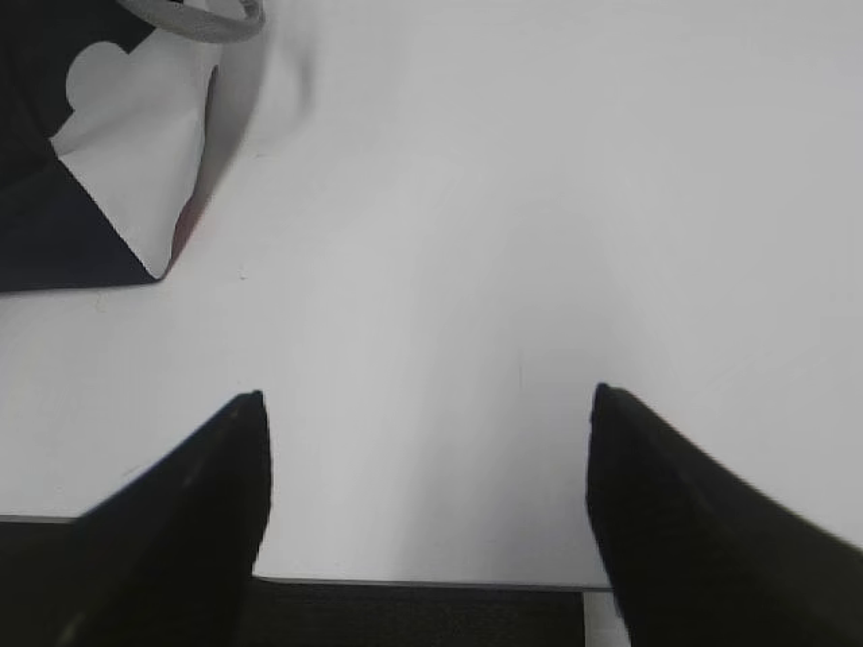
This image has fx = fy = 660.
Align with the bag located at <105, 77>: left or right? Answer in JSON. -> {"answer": "left"}
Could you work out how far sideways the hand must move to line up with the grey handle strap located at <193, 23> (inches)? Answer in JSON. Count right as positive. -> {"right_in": -4.6}
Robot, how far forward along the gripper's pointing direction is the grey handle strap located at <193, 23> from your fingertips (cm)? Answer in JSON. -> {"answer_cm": 27.6}
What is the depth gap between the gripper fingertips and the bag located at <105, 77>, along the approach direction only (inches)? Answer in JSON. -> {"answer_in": 10.6}
